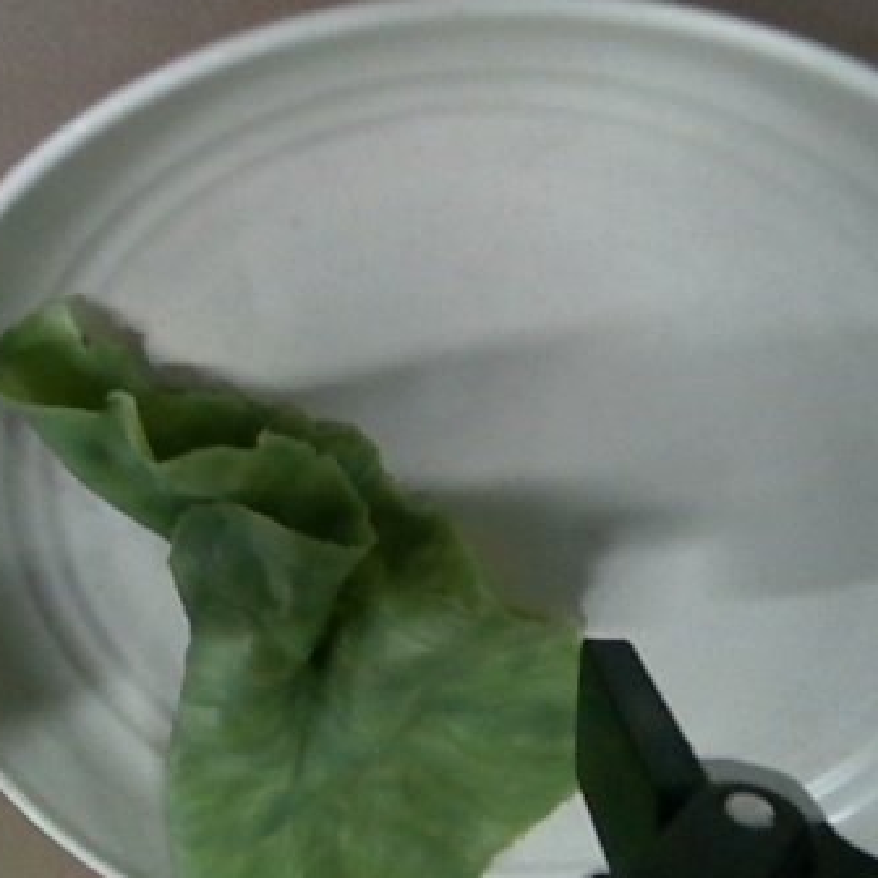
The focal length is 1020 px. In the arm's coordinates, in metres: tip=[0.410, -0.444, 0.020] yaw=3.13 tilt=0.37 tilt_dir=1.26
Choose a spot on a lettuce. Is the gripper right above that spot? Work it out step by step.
Lettuce: pixel (338, 714)
Where the gripper would land: (286, 664)
Gap right in the image ≈ 0.007 m
Gap up in the image ≈ -0.016 m
Image right, in the arm's axes = (cos(yaw), sin(yaw)) = (cos(3.13), sin(3.13)) = (-1.000, 0.012)
Image up, in the arm's axes = (-sin(yaw), cos(yaw)) = (-0.012, -1.000)
Move = gap right × image right + gap up × image up = 0.007 × (-1.000, 0.012) + (-0.016) × (-0.012, -1.000) = (-0.007, 0.016) m
Target = tip + move = (0.410, -0.444) + (-0.007, 0.016) = (0.403, -0.428) m
Length of the move = √((-0.007)² + 0.016²) = 0.017 m
Lined up (within 0.02 m)? 0.017 < 0.02, so yes
